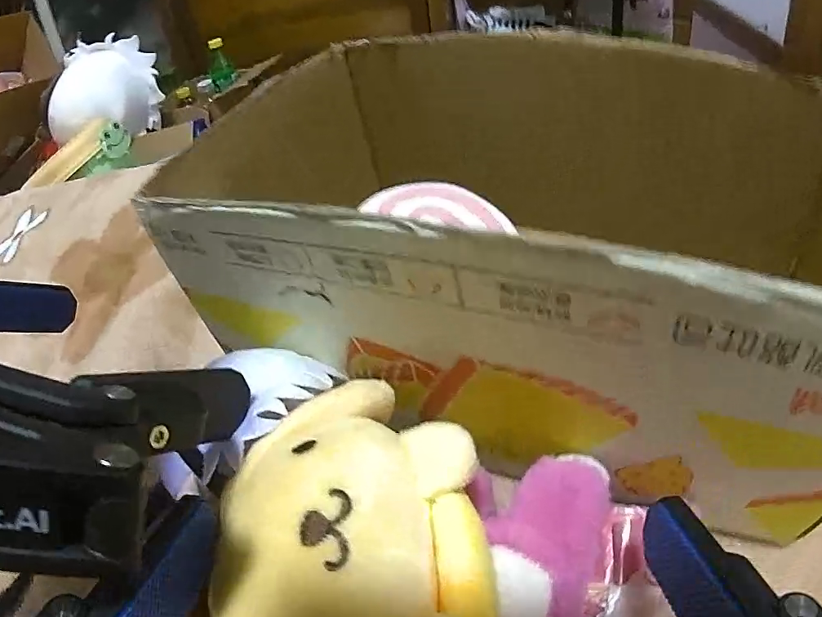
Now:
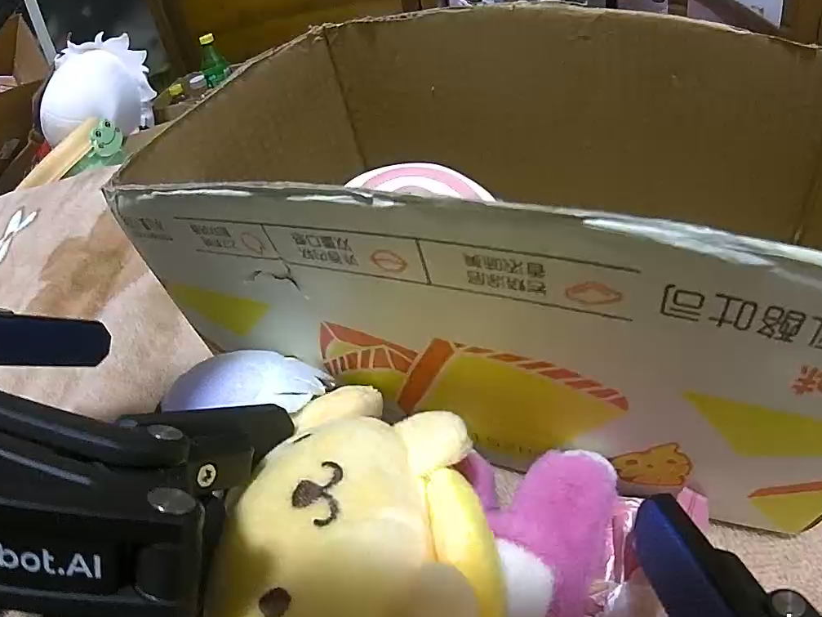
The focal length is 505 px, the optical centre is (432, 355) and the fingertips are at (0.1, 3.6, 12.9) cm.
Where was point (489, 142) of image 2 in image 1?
[502, 166]
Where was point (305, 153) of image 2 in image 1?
[322, 167]
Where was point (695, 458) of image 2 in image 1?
[696, 470]
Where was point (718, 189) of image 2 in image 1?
[724, 219]
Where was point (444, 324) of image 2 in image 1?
[472, 344]
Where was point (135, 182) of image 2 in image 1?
[168, 195]
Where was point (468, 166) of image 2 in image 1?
[484, 188]
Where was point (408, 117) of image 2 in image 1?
[424, 136]
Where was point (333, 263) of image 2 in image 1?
[370, 284]
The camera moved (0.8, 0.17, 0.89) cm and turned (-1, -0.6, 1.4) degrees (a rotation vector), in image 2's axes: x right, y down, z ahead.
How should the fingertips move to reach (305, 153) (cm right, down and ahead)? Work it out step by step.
Match in image 1: (322, 167)
Lens distortion: too large to triangulate
Estimated depth ≈ 22.6 cm
Right of the camera ≈ -6.2 cm
Down from the camera ≈ -9.8 cm
From the fingertips = (right, down, depth) − fingertips = (-6.2, -9.8, 22.6) − (0.1, 3.6, 12.9) = (-6.3, -13.4, 9.7) cm
Would closing now pinch that exact spot? no
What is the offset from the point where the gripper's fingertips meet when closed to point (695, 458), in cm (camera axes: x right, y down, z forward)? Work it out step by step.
Match in image 1: (696, 470)
Lens distortion: too large to triangulate
Estimated depth ≈ 11.8 cm
Right of the camera ≈ 6.9 cm
Down from the camera ≈ 2.7 cm
From the fingertips = (right, down, depth) − fingertips = (6.9, 2.7, 11.8) − (0.1, 3.6, 12.9) = (6.8, -0.9, -1.1) cm
Would closing now pinch that exact spot? no
